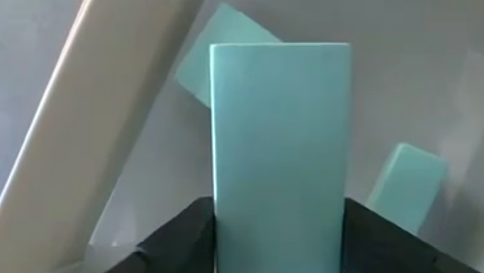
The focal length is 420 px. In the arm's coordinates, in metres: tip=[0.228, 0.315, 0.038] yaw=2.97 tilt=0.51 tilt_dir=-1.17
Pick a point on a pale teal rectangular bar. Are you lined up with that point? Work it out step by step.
Pale teal rectangular bar: at (279, 170)
Going straight down, the gripper lands at: (279, 220)
Gap right in the picture ≈ 0.004 m
Gap up in the picture ≈ 0.013 m
Picture right, in the arm's axes = (cos(yaw), sin(yaw)) = (cos(2.97), sin(2.97)) = (-0.985, 0.171)
Picture up, in the arm's axes = (-sin(yaw), cos(yaw)) = (-0.171, -0.985)
Move = gap right · picture right + gap up · picture up = 0.004 · (-0.985, 0.171) + 0.013 · (-0.171, -0.985) = (-0.006, -0.012) m
Goal = tip + move = (0.228, 0.315) + (-0.006, -0.012) = (0.222, 0.303) m
Length of the move = √((-0.006)² + (-0.012)²) = 0.013 m
Lined up (within 0.02 m)? 0.013 < 0.02, so yes
